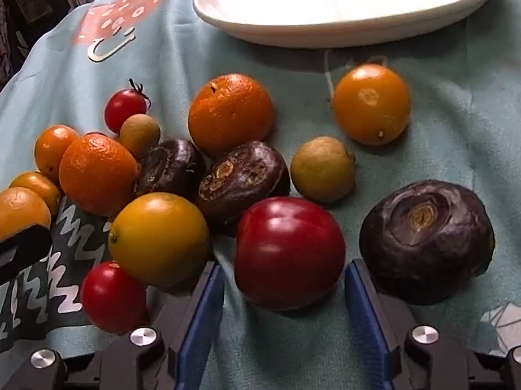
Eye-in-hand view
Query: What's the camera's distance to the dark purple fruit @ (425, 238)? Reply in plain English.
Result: Estimated at 10.2 cm.
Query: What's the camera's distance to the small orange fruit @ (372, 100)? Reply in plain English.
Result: Estimated at 14.0 cm.
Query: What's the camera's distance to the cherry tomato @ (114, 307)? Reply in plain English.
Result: Estimated at 12.1 cm.
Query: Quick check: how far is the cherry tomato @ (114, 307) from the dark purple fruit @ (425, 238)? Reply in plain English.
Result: Estimated: 11.8 cm.
